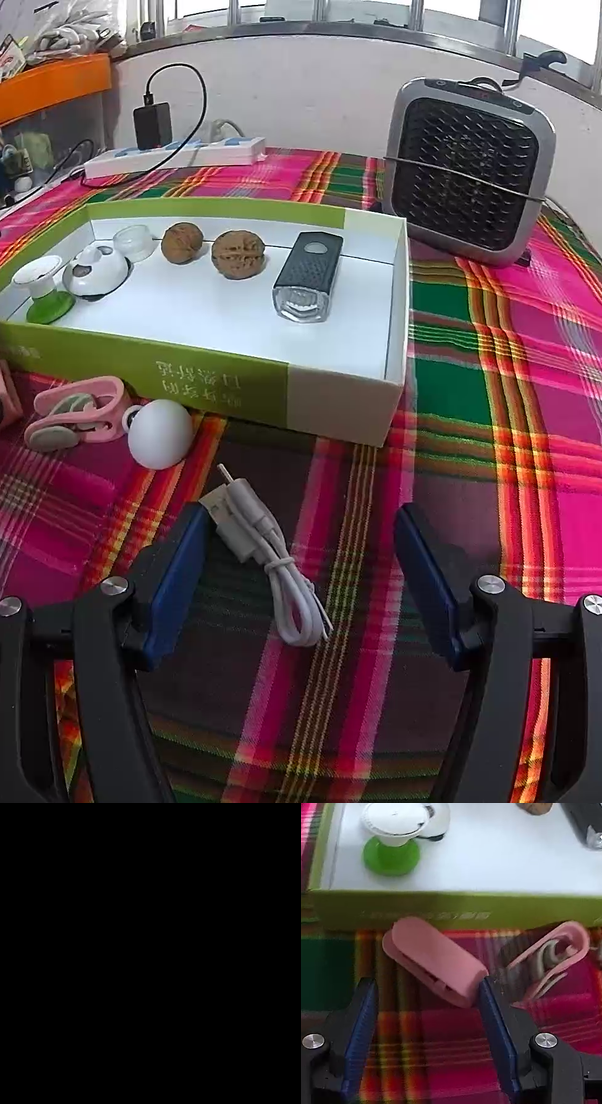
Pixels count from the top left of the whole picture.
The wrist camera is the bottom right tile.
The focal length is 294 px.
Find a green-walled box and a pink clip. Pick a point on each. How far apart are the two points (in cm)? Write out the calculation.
Green-walled box: pixel (475, 912), depth ≈ 13.3 cm
Pink clip: pixel (436, 961), depth ≈ 11.8 cm
Gap across the image ≈ 2.7 cm
Depth gap = 13.3 - 11.8 = 1.5 cm
Distance = √(gap across the image² + depth gap²) = √(2.7² + 1.5²) = 3.1 cm
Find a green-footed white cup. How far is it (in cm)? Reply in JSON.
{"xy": [390, 826], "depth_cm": 13.7}
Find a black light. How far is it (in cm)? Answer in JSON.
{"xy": [589, 813], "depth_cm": 19.0}
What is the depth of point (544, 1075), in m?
0.068
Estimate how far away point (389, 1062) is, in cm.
11.6
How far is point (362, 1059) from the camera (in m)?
0.081
